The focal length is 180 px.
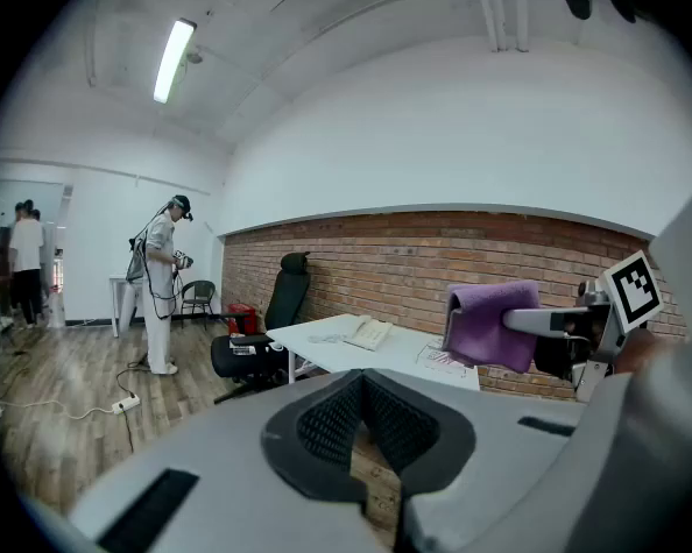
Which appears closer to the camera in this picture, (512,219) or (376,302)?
(512,219)

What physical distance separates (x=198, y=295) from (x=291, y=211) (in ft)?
7.608

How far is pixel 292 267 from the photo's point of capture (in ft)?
4.190

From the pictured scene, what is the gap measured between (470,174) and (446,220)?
274mm

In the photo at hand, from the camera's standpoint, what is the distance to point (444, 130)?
732mm

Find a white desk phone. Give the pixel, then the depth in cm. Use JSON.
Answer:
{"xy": [366, 331], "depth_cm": 73.5}

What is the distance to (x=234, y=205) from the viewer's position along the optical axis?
7.284ft

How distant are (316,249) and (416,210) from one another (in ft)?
2.698

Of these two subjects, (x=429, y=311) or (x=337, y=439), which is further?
(x=429, y=311)

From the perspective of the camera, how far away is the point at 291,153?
1503mm

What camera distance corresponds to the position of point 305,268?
4.311ft

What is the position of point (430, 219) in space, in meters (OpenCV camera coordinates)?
(0.477, -0.331, 0.916)

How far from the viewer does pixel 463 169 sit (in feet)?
2.263

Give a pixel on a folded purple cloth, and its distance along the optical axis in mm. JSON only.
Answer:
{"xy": [493, 324], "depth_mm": 177}

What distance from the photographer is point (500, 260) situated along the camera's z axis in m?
0.699

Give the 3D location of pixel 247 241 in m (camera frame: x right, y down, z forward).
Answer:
(-1.304, -0.468, 2.174)

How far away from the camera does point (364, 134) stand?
3.400ft

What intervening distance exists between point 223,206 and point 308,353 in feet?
10.250

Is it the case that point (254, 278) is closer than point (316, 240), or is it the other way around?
point (316, 240)
